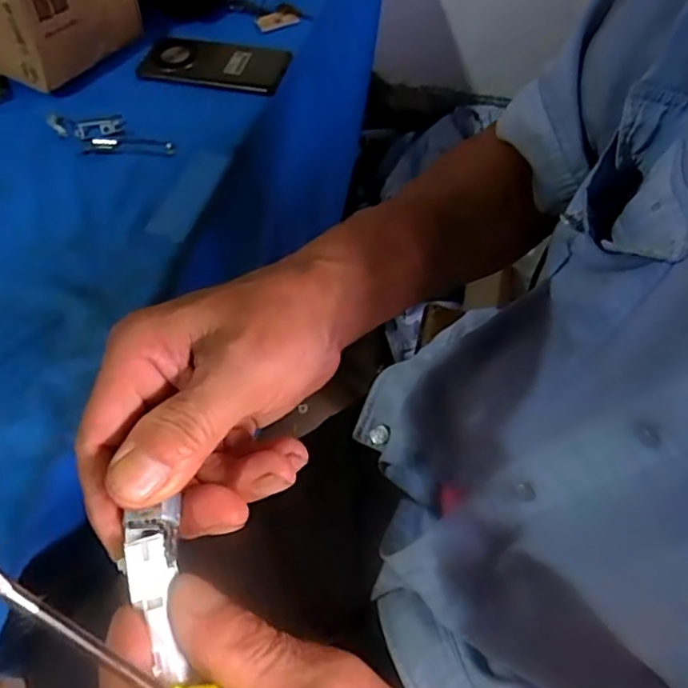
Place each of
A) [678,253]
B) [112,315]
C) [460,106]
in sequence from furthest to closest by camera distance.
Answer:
[460,106] → [112,315] → [678,253]

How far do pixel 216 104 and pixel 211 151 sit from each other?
0.075 meters

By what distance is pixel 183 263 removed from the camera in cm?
52.8

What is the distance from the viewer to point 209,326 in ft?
0.750

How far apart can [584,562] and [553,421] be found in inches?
3.03

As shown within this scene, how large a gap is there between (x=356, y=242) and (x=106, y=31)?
0.543m

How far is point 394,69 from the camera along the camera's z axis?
114.1 cm

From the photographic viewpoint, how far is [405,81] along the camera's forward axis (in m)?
1.151

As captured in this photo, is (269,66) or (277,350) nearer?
(277,350)

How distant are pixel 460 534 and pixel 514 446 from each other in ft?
0.210

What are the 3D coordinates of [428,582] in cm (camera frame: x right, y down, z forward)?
(5.3, 15.1, 37.3)

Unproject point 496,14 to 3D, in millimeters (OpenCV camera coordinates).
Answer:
(258, -556, 995)

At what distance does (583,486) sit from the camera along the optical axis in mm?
322

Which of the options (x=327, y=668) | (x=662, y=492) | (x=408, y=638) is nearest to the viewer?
(x=327, y=668)

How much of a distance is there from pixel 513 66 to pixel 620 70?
866 millimetres

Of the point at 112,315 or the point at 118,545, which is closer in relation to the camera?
the point at 118,545

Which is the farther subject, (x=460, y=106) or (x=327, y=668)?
(x=460, y=106)

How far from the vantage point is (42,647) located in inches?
21.02

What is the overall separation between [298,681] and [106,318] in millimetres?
369

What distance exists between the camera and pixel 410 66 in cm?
113.8

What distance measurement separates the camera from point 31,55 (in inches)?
23.32

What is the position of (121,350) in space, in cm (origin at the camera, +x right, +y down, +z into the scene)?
(-8.6, 0.3, 22.7)

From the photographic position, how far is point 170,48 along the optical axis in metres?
0.661
